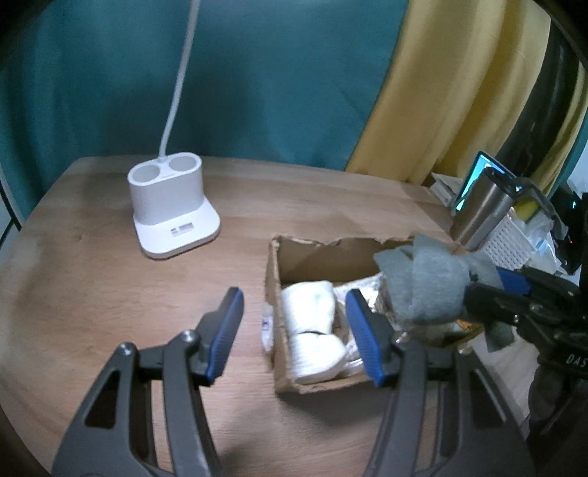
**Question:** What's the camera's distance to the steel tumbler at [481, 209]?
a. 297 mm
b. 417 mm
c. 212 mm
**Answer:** a.

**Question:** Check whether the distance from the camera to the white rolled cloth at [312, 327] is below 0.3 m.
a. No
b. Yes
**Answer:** b.

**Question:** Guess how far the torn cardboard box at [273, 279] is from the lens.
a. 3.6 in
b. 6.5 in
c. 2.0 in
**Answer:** b.

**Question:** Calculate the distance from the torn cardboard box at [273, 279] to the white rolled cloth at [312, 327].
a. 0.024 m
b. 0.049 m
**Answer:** b.

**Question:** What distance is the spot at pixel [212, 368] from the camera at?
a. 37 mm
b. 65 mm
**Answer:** b.

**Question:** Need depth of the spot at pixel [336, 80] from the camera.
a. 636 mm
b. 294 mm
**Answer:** b.

